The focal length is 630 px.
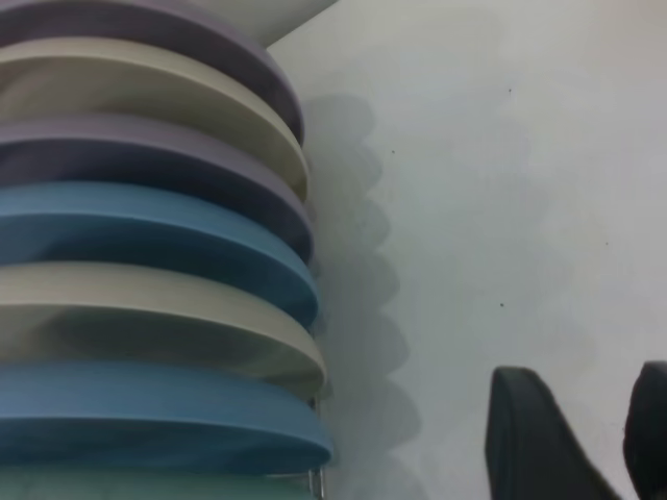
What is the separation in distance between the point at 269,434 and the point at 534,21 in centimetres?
27.4

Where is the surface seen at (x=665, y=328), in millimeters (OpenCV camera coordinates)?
(150, 33, 284)

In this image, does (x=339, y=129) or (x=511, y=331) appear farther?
(x=339, y=129)

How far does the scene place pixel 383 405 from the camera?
35.5cm

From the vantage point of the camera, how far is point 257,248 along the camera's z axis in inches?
11.14

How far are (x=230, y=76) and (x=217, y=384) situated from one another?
16.4 centimetres

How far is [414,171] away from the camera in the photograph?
0.386 metres

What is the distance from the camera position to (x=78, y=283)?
9.63 inches

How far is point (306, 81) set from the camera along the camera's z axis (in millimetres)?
462

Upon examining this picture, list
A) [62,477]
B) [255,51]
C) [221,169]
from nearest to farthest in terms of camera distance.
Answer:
1. [62,477]
2. [221,169]
3. [255,51]

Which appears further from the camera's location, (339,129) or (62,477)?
(339,129)

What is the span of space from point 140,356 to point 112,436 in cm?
4.3

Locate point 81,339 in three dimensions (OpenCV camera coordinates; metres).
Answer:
(-0.099, 0.034, 0.256)

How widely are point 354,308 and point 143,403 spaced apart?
18.1 cm

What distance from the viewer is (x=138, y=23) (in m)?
0.299

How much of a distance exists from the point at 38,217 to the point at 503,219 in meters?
0.229

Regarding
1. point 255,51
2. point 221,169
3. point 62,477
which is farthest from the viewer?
point 255,51

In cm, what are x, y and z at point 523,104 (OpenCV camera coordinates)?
(10.9, -8.4, 35.6)

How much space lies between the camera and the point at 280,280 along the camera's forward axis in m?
0.300

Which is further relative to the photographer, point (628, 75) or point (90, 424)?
point (628, 75)

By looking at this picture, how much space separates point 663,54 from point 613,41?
2.7 cm

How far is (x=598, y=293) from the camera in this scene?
0.305 meters

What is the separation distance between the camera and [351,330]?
38.1 cm
